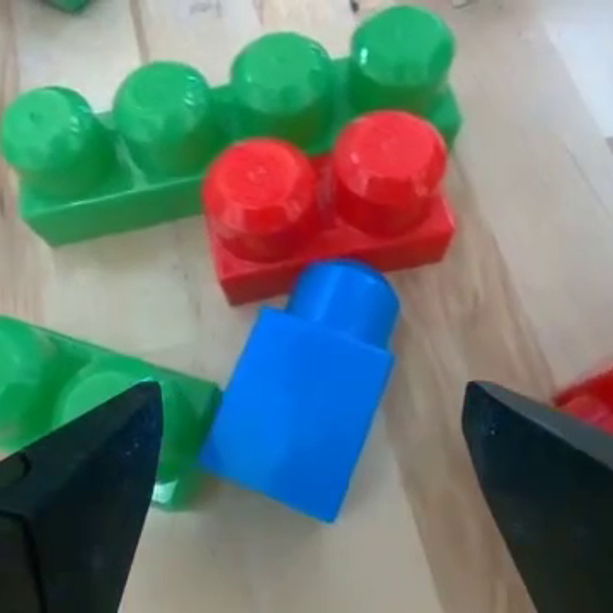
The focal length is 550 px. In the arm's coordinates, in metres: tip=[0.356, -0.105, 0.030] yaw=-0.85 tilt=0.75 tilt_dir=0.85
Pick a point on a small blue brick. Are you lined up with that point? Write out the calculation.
Small blue brick: at (302, 401)
Spot straight below the gripper: (323, 416)
Gap right in the image ≈ -0.005 m
Gap up in the image ≈ 0.004 m
Image right, in the arm's axes = (cos(yaw), sin(yaw)) = (cos(-0.85), sin(-0.85)) = (0.660, -0.751)
Image up, in the arm's axes = (-sin(yaw), cos(yaw)) = (0.751, 0.660)
Move = gap right × image right + gap up × image up = -0.005 × (0.660, -0.751) + 0.004 × (0.751, 0.660) = (0.000, 0.006) m
Target = tip + move = (0.356, -0.105) + (0.000, 0.006) = (0.356, -0.099) m
Distance to move = √(0.000² + 0.006²) = 0.006 m
Lined up (within 0.02 m)? 0.006 < 0.02, so yes
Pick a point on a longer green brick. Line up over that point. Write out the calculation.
Longer green brick: at (217, 128)
Spot straight below the gripper: (323, 416)
Gap right in the image ≈ -0.026 m
Gap up in the image ≈ 0.077 m
Image right, in the arm's axes = (cos(yaw), sin(yaw)) = (cos(-0.85), sin(-0.85)) = (0.660, -0.751)
Image up, in the arm's axes = (-sin(yaw), cos(yaw)) = (0.751, 0.660)
Move = gap right × image right + gap up × image up = -0.026 × (0.660, -0.751) + 0.077 × (0.751, 0.660) = (0.041, 0.070) m
Target = tip + move = (0.356, -0.105) + (0.041, 0.070) = (0.397, -0.035) m
Distance to move = √(0.041² + 0.070²) = 0.081 m
Lined up before moving (within 0.02 m)? 0.081 ≥ 0.02, so no
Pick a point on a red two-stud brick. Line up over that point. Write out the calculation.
Red two-stud brick: at (327, 196)
Spot straight below the gripper: (323, 416)
Gap right in the image ≈ 0.003 m
Gap up in the image ≈ 0.057 m
Image right, in the arm's axes = (cos(yaw), sin(yaw)) = (cos(-0.85), sin(-0.85)) = (0.660, -0.751)
Image up, in the arm's axes = (-sin(yaw), cos(yaw)) = (0.751, 0.660)
Move = gap right × image right + gap up × image up = 0.003 × (0.660, -0.751) + 0.057 × (0.751, 0.660) = (0.045, 0.035) m
Target = tip + move = (0.356, -0.105) + (0.045, 0.035) = (0.401, -0.070) m
Distance to move = √(0.045² + 0.035²) = 0.057 m
Lined up before moving (within 0.02 m)? 0.057 ≥ 0.02, so no
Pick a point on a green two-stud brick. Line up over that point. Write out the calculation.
Green two-stud brick: at (38, 383)
Spot straight below the gripper: (323, 416)
Gap right in the image ≈ -0.062 m
Gap up in the image ≈ 0.008 m
Image right, in the arm's axes = (cos(yaw), sin(yaw)) = (cos(-0.85), sin(-0.85)) = (0.660, -0.751)
Image up, in the arm's axes = (-sin(yaw), cos(yaw)) = (0.751, 0.660)
Move = gap right × image right + gap up × image up = -0.062 × (0.660, -0.751) + 0.008 × (0.751, 0.660) = (-0.035, 0.052) m
Target = tip + move = (0.356, -0.105) + (-0.035, 0.052) = (0.321, -0.053) m
Distance to move = √((-0.035)² + 0.052²) = 0.063 m
Lined up before moving (within 0.02 m)? 0.063 ≥ 0.02, so no
